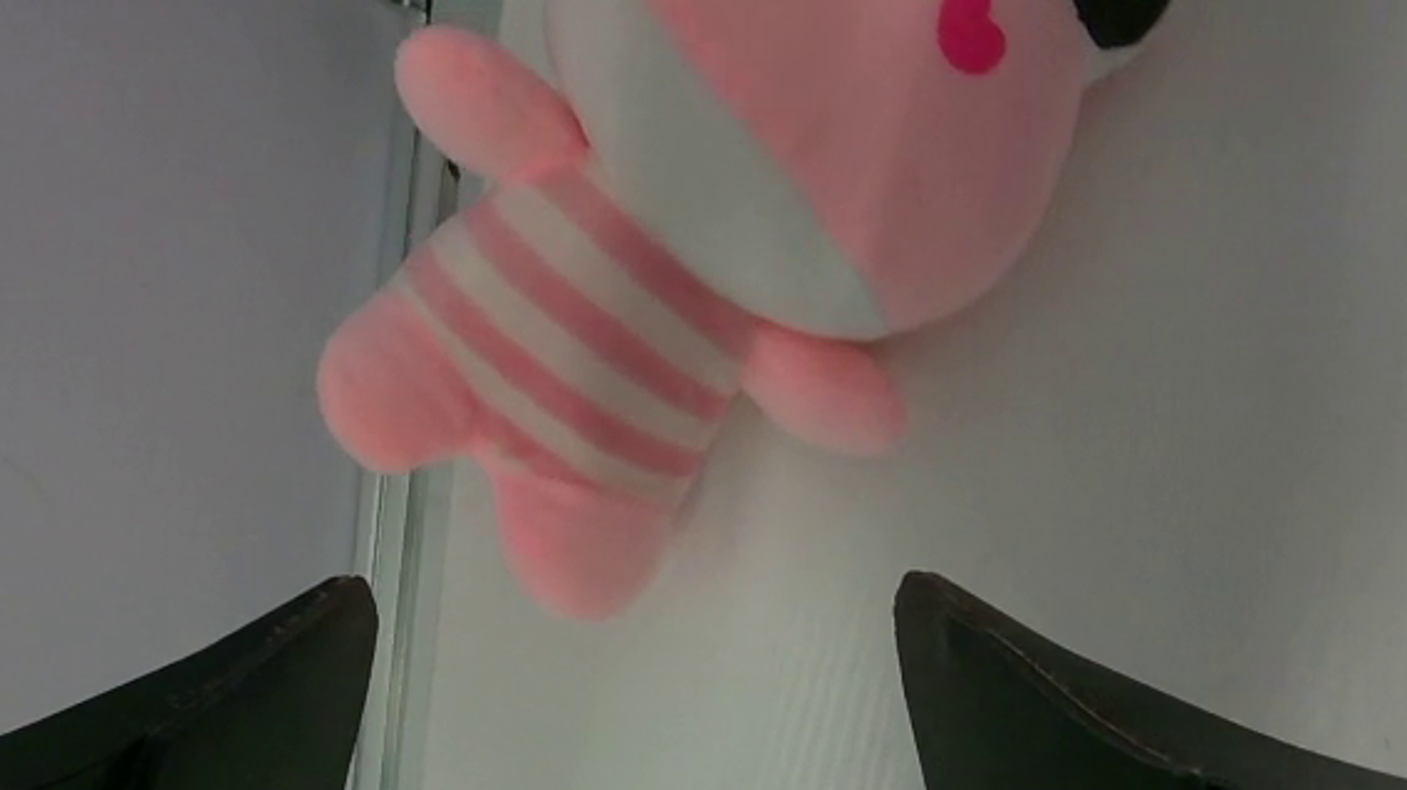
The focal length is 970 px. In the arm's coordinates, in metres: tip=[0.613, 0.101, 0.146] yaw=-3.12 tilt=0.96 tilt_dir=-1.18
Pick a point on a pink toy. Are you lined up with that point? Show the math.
Pink toy: pixel (798, 142)
Going straight down, the gripper lands at: (840, 549)
Gap right in the picture ~ 0.015 m (as if seen from straight overhead; perspective puts the point's pixel left of the landing spot)
Gap up in the picture ~ 0.080 m
Picture right, in the arm's axes = (cos(yaw), sin(yaw)) = (cos(-3.12), sin(-3.12)) = (-1.000, -0.022)
Picture up, in the arm's axes = (-sin(yaw), cos(yaw)) = (0.022, -1.000)
Move = gap right * picture right + gap up * picture up = 0.015 * (-1.000, -0.022) + 0.080 * (0.022, -1.000) = (-0.013, -0.080) m
Target = tip + move = (0.613, 0.101) + (-0.013, -0.080) = (0.600, 0.021) m
Distance to move = sqrt((-0.013)**2 + (-0.080)**2) = 0.081 m
Lined up (within 0.02 m)? 0.081 >= 0.02, so no
